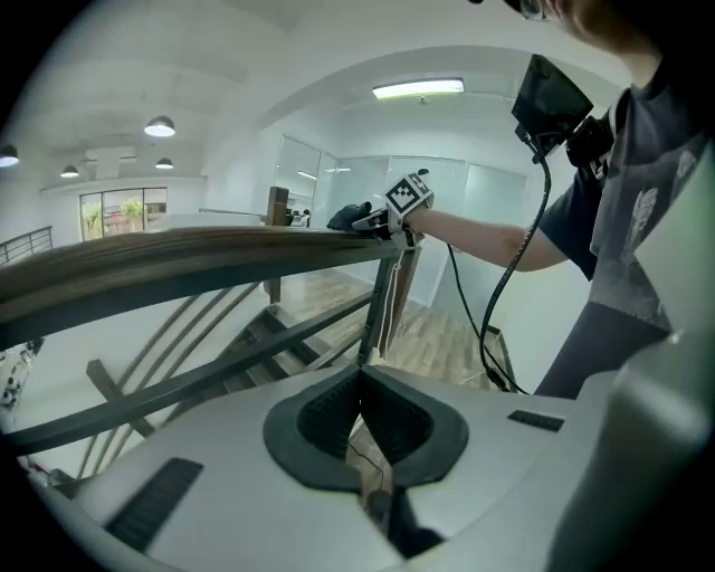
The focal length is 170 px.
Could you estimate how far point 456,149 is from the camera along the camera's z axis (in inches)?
75.05

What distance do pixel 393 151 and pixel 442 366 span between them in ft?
10.569

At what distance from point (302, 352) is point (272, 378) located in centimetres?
35.4

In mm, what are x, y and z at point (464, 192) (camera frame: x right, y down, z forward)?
(1524, -1320, 2043)

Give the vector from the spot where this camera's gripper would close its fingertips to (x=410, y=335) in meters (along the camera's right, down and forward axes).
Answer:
(0.566, 0.530, 1.680)

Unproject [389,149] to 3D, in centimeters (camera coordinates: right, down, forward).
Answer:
(52.5, -233.4, 244.8)

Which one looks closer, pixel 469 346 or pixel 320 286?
pixel 469 346

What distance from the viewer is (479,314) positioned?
217.2 cm

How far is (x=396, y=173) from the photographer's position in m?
2.509

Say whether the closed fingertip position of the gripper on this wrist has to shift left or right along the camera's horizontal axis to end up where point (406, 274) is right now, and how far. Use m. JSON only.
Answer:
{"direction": "right", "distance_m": 0.228}

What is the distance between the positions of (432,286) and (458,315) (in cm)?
61.1

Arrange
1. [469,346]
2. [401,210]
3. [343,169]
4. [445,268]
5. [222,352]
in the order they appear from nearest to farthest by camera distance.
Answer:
[401,210] → [222,352] → [469,346] → [445,268] → [343,169]

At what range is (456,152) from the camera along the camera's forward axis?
1.921m

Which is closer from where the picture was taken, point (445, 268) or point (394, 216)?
point (394, 216)

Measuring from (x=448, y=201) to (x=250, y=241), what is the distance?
8.966 ft

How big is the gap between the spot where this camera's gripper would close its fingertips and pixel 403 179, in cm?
30.5

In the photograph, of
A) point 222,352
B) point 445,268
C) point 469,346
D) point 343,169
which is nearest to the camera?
point 222,352

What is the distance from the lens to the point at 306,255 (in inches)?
10.82

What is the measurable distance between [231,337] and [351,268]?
7.661 feet

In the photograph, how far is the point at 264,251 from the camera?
0.209 m

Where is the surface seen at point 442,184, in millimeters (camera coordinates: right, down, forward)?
(1259, -1483, 2170)

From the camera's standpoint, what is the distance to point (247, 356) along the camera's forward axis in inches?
9.82

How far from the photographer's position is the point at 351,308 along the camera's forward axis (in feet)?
1.671

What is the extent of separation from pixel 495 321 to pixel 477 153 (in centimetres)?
247.5

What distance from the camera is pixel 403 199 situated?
0.288 m

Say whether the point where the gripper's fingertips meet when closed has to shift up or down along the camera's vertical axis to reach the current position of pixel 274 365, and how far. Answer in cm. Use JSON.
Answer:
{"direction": "down", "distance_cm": 65.4}

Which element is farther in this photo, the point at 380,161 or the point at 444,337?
the point at 380,161
